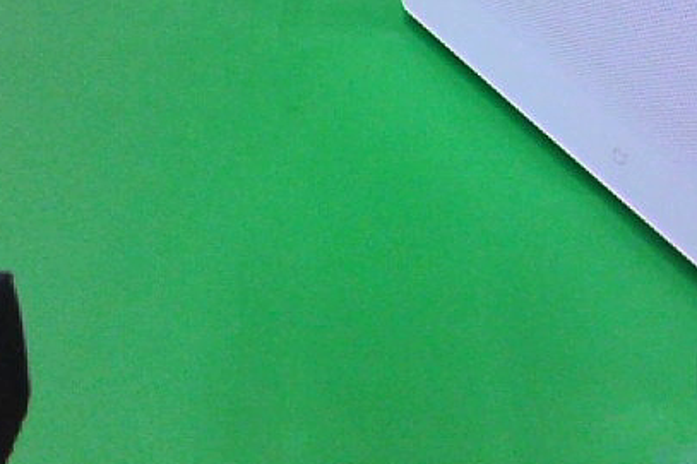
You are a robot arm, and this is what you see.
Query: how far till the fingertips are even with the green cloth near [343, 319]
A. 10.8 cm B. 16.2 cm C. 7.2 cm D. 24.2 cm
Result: D.
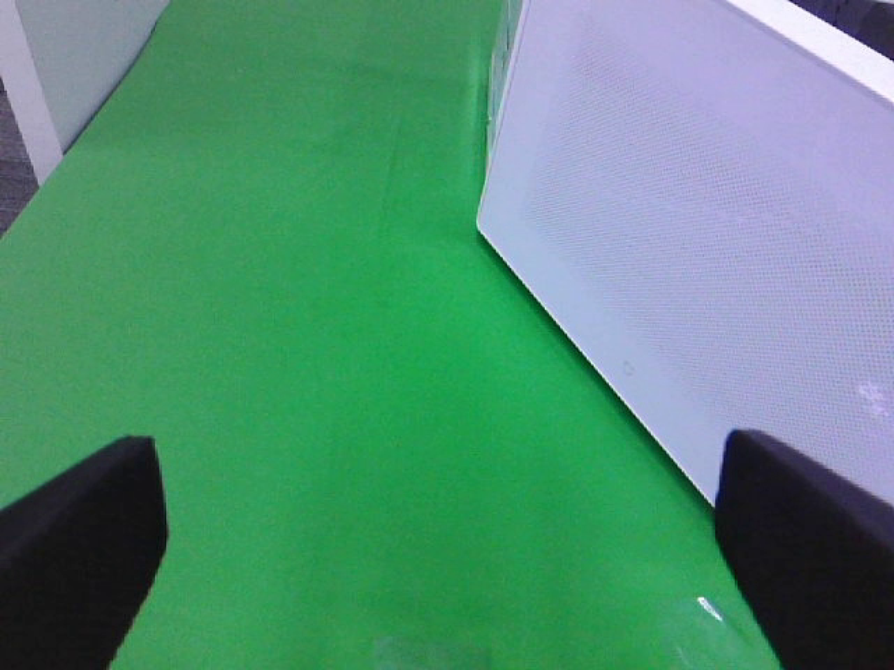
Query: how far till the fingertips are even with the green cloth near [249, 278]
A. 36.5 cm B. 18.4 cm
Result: A.
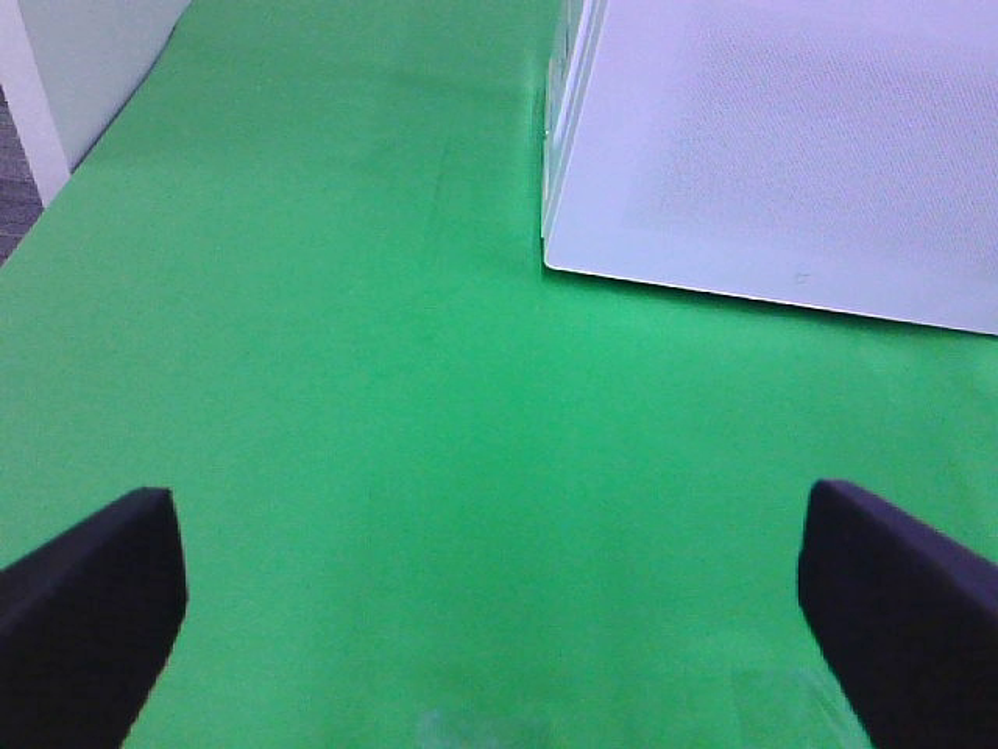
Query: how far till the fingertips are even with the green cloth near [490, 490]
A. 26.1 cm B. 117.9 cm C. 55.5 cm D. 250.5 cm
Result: A.
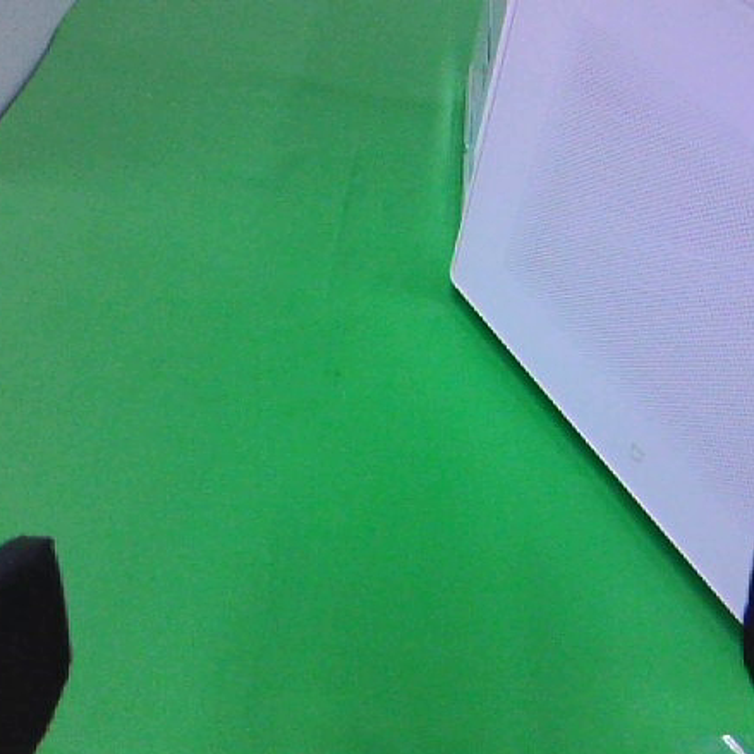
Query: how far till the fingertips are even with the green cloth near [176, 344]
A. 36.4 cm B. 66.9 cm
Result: A.
